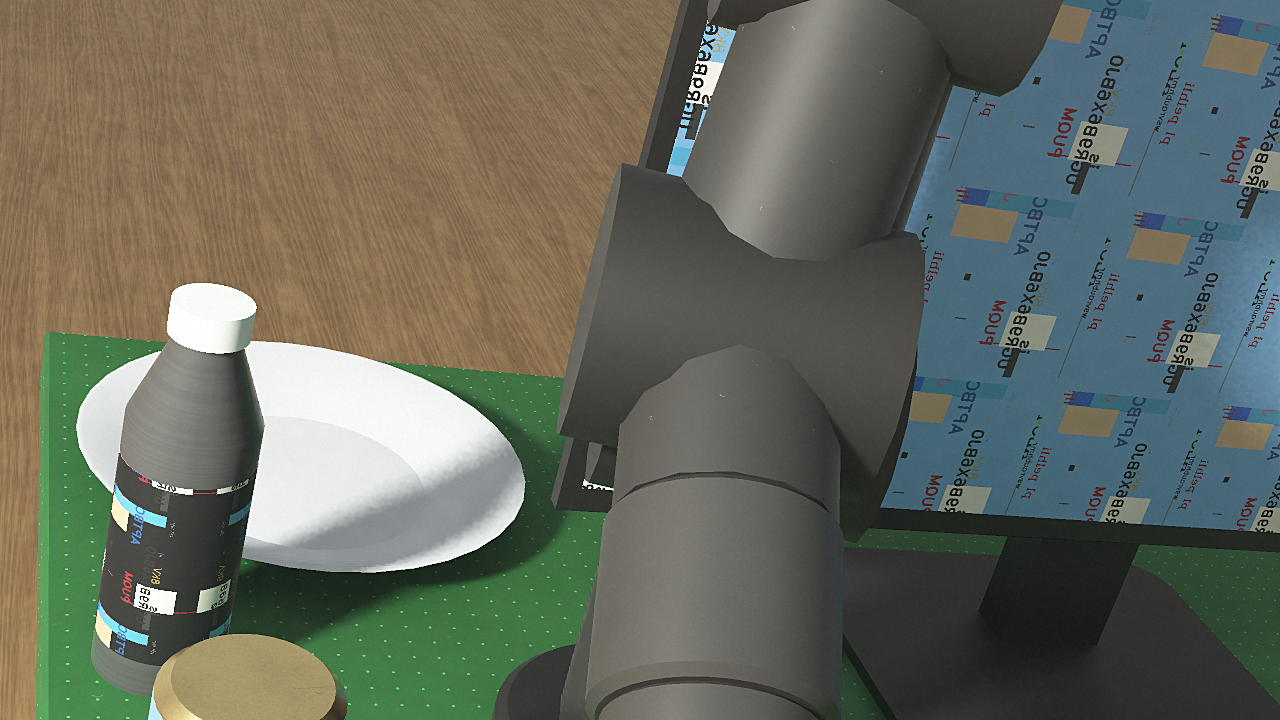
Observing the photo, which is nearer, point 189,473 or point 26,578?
point 189,473

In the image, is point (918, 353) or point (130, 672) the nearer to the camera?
point (130, 672)

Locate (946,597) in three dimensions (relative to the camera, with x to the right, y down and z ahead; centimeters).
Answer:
(15.2, 11.8, 88.1)

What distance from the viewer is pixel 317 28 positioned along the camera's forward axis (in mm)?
3942

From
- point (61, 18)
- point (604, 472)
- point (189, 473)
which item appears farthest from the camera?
point (61, 18)

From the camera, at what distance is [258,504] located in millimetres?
814

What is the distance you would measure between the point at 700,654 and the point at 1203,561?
0.628m

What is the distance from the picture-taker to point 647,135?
67.0cm

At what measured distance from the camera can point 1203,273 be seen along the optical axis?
769 mm

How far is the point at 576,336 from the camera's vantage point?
57.8 cm

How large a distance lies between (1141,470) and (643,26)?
156.01 inches

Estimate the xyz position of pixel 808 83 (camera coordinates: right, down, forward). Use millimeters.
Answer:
(50, -81, 522)

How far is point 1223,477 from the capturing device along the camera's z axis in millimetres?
831

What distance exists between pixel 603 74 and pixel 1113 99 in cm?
351.5

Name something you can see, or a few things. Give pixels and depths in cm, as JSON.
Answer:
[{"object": "plate", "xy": [347, 462], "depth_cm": 86.7}]

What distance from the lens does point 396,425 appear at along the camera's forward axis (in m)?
0.901

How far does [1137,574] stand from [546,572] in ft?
1.097

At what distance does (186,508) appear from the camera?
0.647 metres
